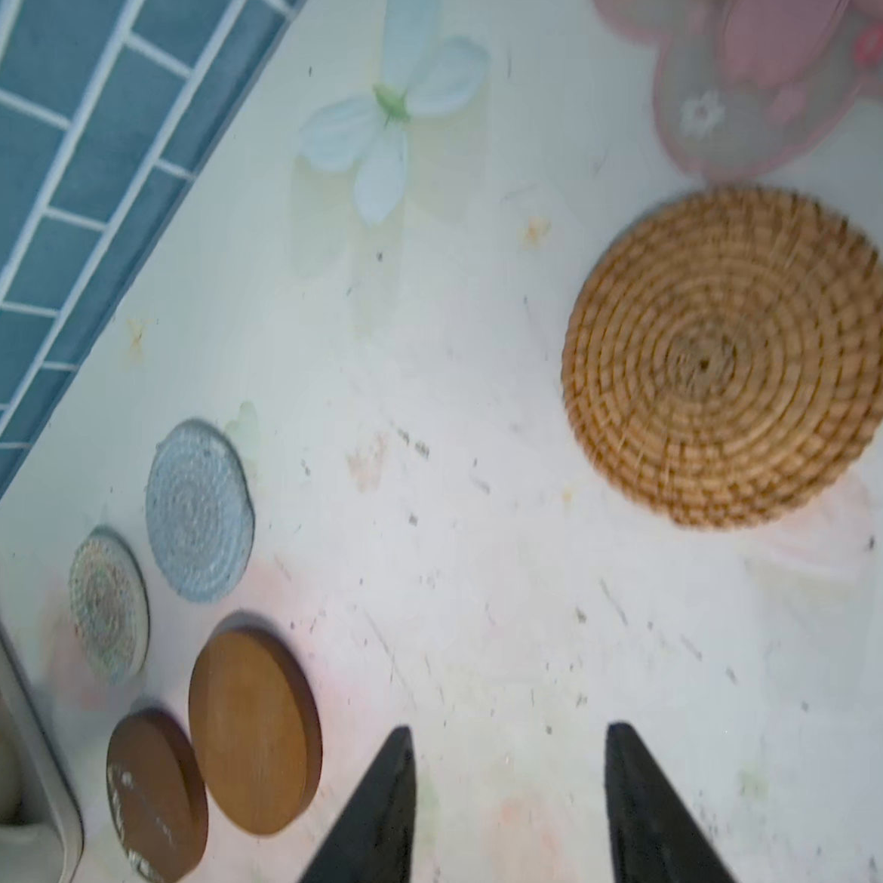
<question>Does the tray at (26, 723) or the tan rattan round at (732, 355) sit farther from the camera?</question>
<answer>It would be the tray.</answer>
<question>How wide does the hand have to open to take the tan rattan round at (732, 355)?</question>
<answer>The tan rattan round at (732, 355): about 10.7 centimeters.</answer>
